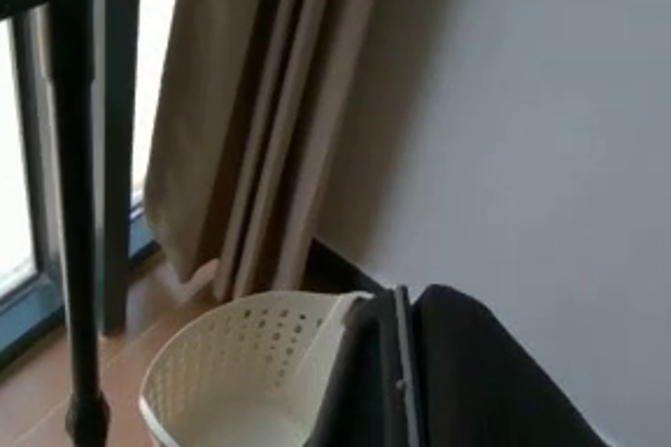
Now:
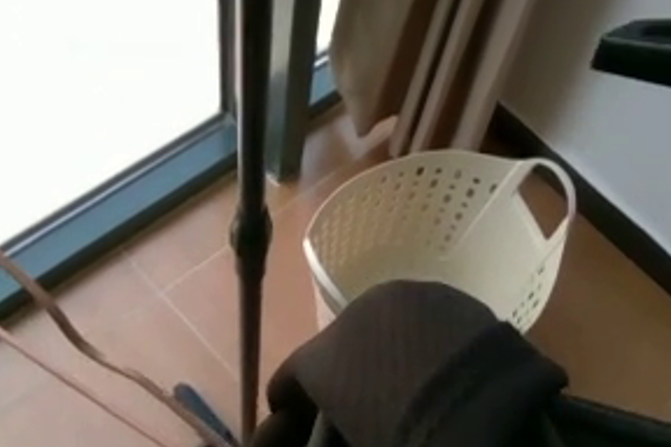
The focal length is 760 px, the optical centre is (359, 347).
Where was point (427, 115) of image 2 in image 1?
[247, 256]
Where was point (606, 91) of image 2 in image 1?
[413, 218]
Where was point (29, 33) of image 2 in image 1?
out of view
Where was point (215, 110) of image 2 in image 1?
[30, 271]
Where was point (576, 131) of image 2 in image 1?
[388, 255]
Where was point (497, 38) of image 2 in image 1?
[304, 183]
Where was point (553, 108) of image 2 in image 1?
[365, 237]
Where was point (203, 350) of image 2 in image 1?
out of view
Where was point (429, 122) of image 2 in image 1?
[250, 262]
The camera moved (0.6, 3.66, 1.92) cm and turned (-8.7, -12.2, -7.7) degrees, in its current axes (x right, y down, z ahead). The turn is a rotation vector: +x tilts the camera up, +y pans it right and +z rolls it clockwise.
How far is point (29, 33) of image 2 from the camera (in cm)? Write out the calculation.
Match in image 1: out of view, so can't triangulate
Depth ≈ 123.1 cm
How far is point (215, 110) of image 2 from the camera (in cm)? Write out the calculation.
Match in image 1: (30, 271)
Lens distortion: small
Without the rotation = (30, 271) rotated by (8.7, 12.2, 7.7) degrees = (221, 129)
Disparity in y = 129 - 110 = 19 px
Pixels from centre = 129 - 347 = -218 px
Depth = (focal length · move down - pixels from centre · move ahead) / disparity = (760 · 3.66 - (-218) · 1.92) / 19 = (2781.6 - (-418.56)) / 19 = 3200.16 / 19 = 168.4 cm
